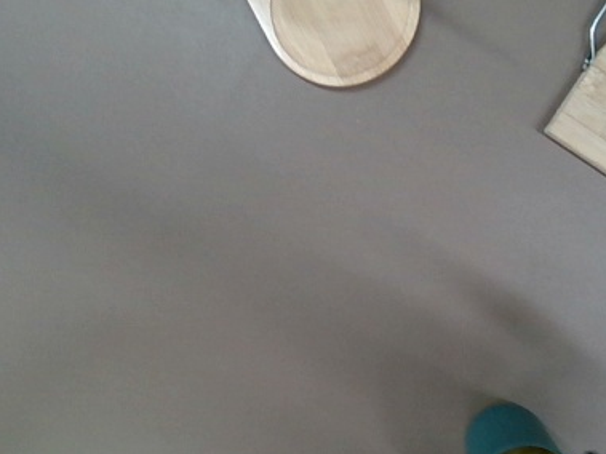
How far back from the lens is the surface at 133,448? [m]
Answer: about 0.608 meters
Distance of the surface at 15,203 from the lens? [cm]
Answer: about 60.9 centimeters
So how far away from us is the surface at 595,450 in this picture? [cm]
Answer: about 54.4 centimeters
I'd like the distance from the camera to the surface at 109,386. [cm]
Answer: about 60.7 centimeters
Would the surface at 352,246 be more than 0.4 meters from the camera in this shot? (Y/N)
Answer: Y
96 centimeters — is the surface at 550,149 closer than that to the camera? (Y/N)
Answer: Y
